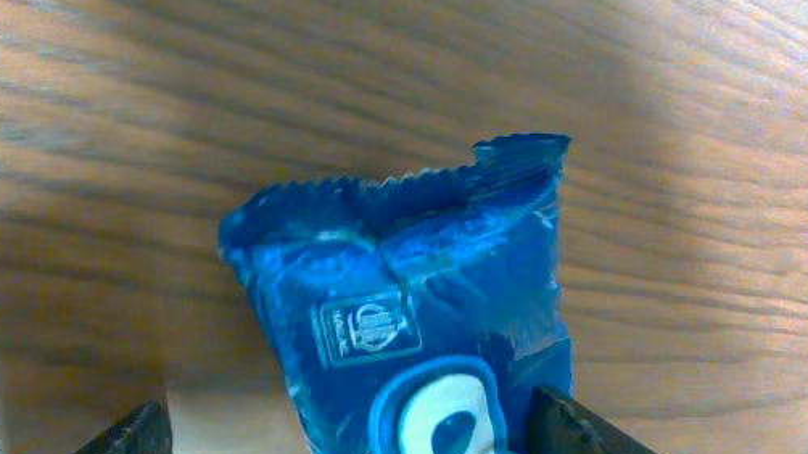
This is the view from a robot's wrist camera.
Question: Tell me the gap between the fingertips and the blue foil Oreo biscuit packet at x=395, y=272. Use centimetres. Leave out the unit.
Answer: 3.6

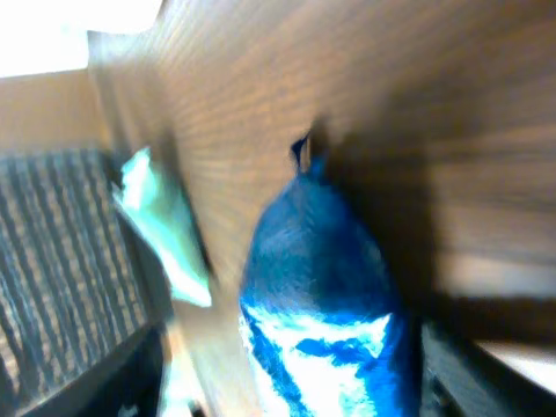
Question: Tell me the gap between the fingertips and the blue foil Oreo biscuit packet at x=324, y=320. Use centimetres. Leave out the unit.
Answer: 1.8

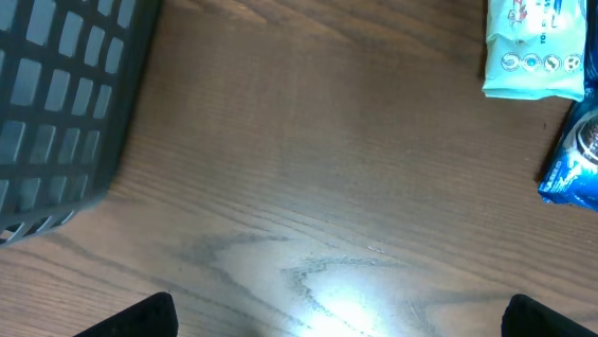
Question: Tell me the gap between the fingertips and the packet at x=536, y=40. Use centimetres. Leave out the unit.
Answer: 26.8

